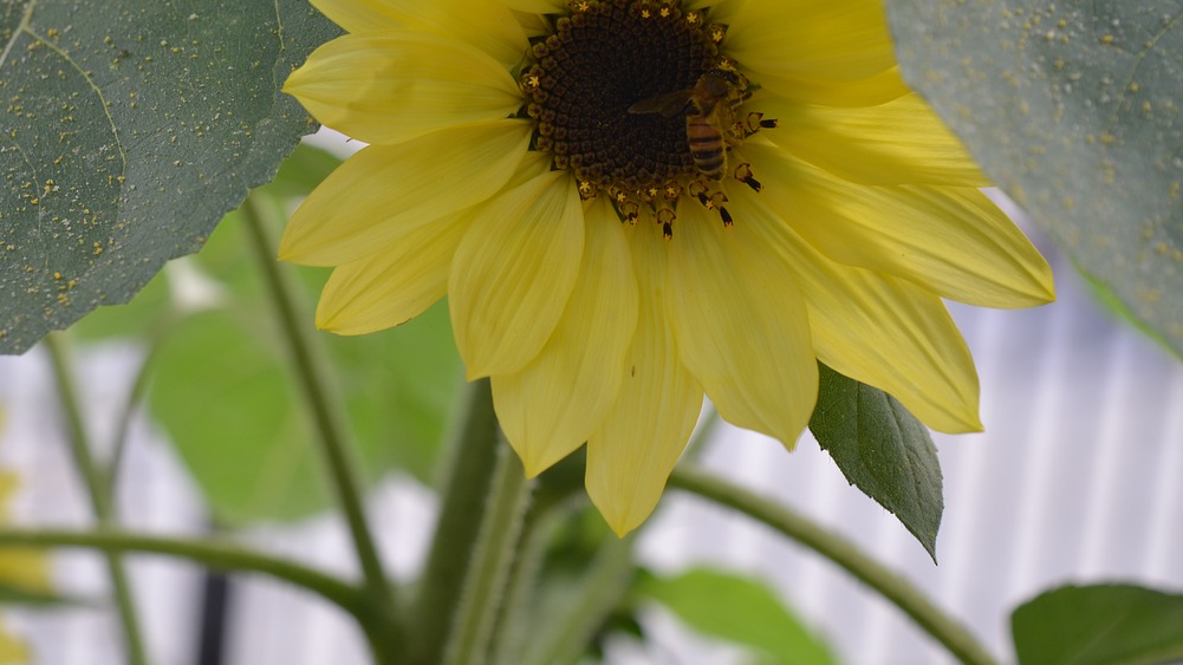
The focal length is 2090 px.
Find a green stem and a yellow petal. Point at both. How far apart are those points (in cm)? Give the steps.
Green stem: at (317, 398), depth ≈ 40.9 cm
Yellow petal: at (644, 398), depth ≈ 29.0 cm
Difference across the image ≈ 5.3 cm
Depth difference = 40.9 − 29.0 = 11.9 cm
Total distance = √(difference across the image² + depth difference²) = √(5.3² + 11.9²) = 13.0 cm
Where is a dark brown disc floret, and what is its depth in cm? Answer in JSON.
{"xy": [638, 98], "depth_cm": 32.5}
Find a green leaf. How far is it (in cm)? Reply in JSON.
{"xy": [266, 405], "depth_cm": 67.7}
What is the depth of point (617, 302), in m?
0.296
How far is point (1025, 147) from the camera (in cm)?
23.4
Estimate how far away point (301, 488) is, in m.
0.677
